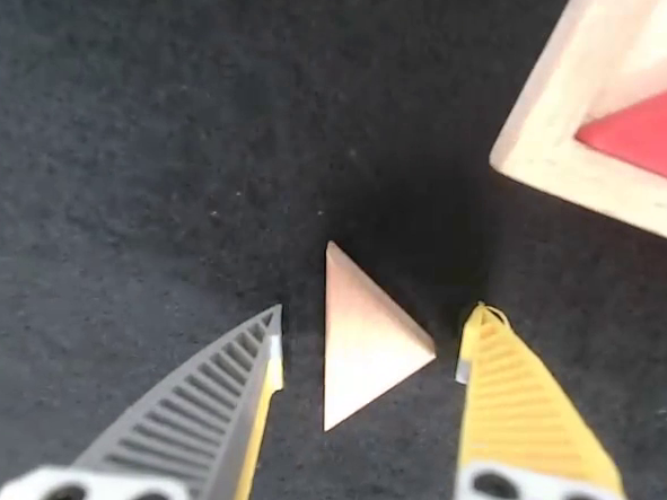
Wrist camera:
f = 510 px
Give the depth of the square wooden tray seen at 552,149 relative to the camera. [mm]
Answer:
Roughly 95mm.
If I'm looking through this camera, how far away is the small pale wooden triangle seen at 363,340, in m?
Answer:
Roughly 0.117m.
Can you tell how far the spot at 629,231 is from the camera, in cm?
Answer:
Roughly 11.0cm.
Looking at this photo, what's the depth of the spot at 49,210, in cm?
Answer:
Roughly 11.0cm.
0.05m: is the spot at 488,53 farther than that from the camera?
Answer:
Yes.
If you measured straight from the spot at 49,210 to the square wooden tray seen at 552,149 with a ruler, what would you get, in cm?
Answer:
Roughly 10.3cm.
